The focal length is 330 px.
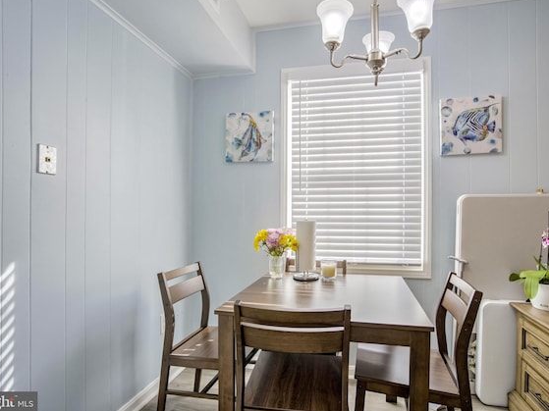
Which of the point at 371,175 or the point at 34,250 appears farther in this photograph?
the point at 371,175

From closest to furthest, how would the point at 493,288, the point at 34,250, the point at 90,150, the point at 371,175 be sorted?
the point at 34,250 → the point at 90,150 → the point at 493,288 → the point at 371,175

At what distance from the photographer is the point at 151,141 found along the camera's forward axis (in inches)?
90.0

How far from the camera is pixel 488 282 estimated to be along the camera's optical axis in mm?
2097

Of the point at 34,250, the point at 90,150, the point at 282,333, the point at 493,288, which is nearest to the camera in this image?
the point at 282,333

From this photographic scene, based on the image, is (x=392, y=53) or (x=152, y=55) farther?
(x=152, y=55)

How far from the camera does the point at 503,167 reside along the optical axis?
222cm

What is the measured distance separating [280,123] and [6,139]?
5.74 feet

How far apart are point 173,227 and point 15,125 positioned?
4.27ft

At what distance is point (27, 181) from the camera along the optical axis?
1418 millimetres

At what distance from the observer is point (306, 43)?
102 inches

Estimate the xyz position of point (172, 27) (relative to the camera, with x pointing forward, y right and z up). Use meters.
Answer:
(2.06, -0.63, 1.10)

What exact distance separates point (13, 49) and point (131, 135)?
0.76 metres

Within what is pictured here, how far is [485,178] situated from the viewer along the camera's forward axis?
2.26m

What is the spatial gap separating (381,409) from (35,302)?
6.48 feet

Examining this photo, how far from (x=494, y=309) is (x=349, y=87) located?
181 cm

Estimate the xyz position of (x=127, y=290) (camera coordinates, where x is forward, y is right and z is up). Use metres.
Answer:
(2.02, -0.89, -0.52)

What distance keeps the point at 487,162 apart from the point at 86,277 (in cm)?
259

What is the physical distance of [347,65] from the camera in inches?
98.6

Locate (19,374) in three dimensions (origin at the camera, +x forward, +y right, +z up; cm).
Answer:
(138, -104, -69)

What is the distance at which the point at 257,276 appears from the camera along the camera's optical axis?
2.67 meters

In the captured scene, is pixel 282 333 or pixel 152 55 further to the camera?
pixel 152 55

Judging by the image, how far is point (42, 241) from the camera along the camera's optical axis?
1.48 metres
